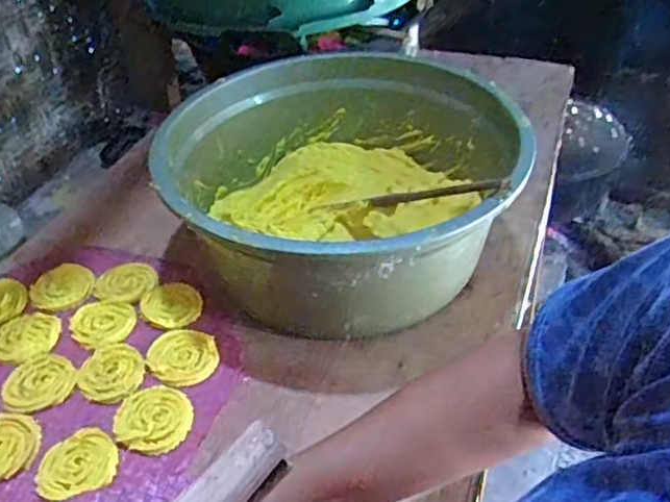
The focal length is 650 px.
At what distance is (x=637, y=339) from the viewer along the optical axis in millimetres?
319

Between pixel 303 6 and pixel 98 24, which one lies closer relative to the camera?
pixel 303 6

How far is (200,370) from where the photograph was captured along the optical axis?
27.71 inches

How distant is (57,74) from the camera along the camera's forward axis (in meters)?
1.14

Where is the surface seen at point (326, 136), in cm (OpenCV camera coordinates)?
(-1.3, -16.8, 96.2)

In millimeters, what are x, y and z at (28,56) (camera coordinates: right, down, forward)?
(-516, -327, 1070)

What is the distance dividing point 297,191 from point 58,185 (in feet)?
1.69

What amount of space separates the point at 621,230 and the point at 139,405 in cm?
191.8

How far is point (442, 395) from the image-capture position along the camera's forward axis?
0.50m

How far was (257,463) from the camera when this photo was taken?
1.173 feet

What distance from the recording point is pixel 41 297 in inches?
31.37

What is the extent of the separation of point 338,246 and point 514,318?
27.1 cm

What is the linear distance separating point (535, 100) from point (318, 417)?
0.73 metres

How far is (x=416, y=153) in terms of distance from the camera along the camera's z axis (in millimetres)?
938

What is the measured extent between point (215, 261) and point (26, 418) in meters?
0.26

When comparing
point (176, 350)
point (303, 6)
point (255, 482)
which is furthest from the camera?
point (303, 6)

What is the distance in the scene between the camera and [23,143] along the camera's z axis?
3.602 ft

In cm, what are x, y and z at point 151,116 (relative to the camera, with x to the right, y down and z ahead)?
(-37.8, -27.8, 132.7)

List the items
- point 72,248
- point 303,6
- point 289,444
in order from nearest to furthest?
point 289,444 → point 72,248 → point 303,6

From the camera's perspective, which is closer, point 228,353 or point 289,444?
point 289,444

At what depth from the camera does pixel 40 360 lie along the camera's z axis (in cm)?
71.3

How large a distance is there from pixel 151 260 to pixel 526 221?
0.50 meters
